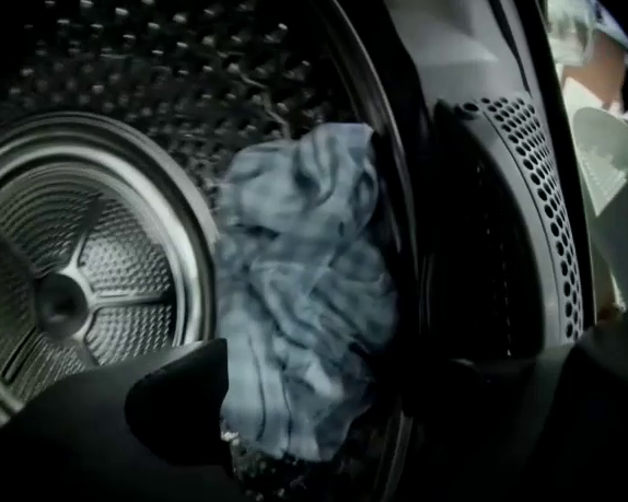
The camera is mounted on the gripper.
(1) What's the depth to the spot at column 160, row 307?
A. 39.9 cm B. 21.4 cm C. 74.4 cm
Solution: B.
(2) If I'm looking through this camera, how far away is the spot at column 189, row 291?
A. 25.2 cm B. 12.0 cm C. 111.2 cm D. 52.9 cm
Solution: A.
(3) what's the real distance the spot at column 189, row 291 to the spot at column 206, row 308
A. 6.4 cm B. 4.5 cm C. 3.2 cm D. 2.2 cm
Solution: B.
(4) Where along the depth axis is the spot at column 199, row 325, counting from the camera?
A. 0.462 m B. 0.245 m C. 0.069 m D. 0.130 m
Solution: B.
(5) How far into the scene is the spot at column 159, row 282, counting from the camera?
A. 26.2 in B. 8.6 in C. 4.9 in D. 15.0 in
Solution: B.
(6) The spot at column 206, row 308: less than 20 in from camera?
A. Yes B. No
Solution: A.
